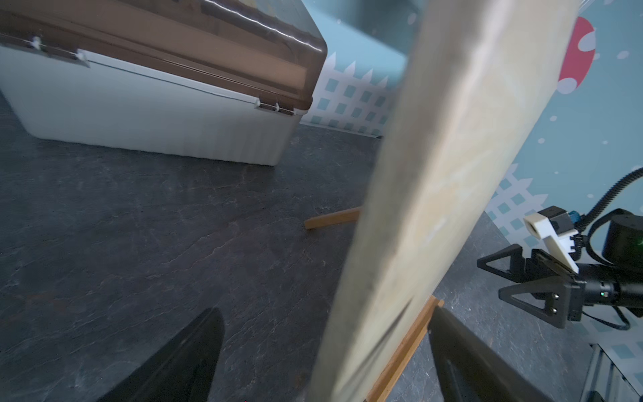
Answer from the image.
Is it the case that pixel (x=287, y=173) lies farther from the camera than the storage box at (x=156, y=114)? Yes.
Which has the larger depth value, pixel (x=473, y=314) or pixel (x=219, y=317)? Pixel (x=473, y=314).
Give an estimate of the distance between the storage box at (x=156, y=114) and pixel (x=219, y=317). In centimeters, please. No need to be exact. ~27 cm.
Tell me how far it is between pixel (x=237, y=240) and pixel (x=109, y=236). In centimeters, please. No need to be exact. ~13 cm.
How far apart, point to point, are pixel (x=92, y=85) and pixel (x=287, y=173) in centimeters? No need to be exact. ~27 cm.
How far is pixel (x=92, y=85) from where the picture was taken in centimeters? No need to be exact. ~23 cm.
